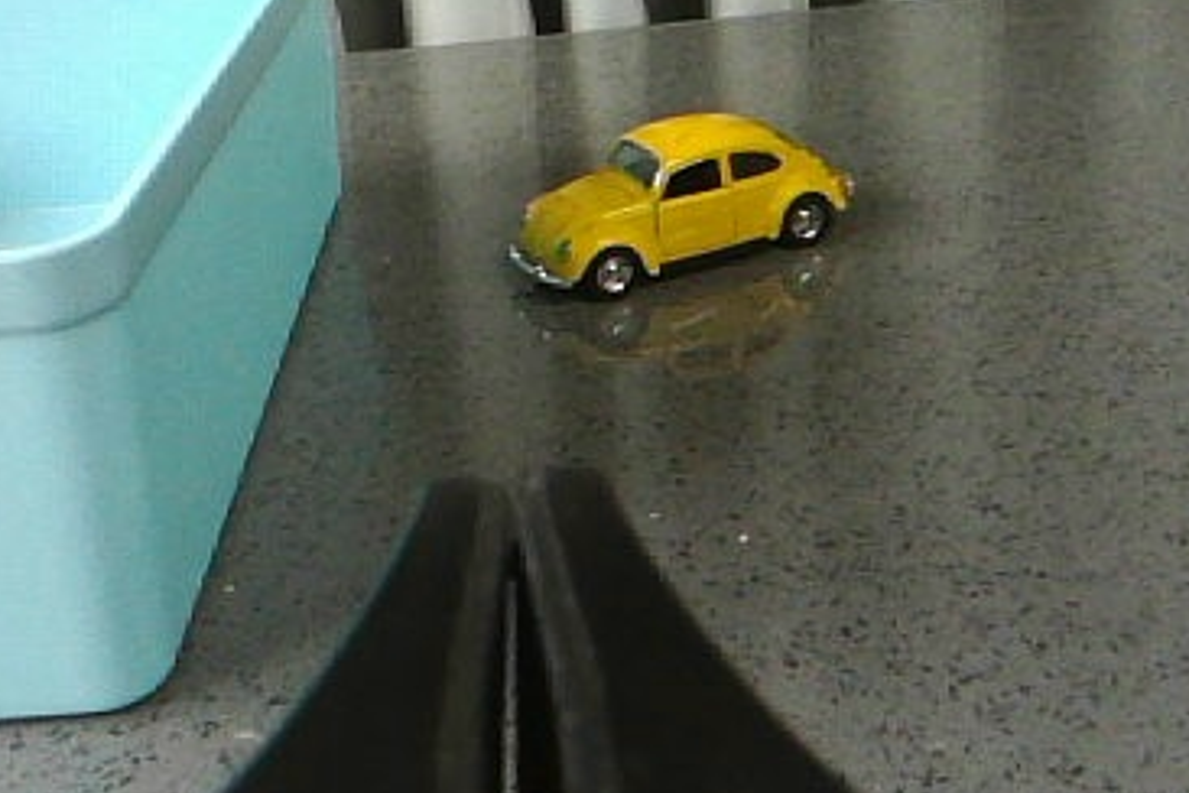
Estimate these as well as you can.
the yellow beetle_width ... 5 cm.
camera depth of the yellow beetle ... 49 cm.
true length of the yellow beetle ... 10 cm.
